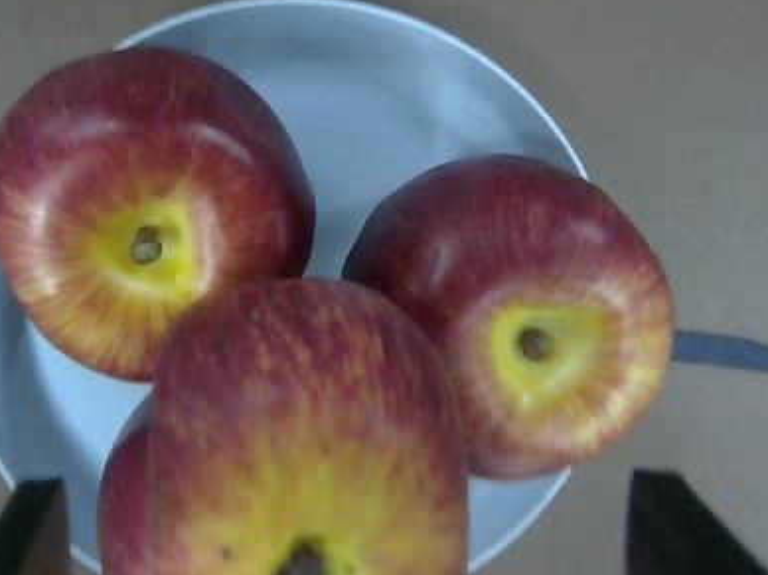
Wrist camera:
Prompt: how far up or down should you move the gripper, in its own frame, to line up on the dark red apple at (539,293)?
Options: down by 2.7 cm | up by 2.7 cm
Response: up by 2.7 cm

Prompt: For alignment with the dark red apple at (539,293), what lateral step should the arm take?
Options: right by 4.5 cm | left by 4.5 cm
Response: right by 4.5 cm

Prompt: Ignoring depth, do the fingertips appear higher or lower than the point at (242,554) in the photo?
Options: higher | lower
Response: higher

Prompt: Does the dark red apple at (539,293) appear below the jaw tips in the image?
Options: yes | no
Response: no

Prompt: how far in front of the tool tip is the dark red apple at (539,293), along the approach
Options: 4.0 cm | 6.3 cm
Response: 4.0 cm

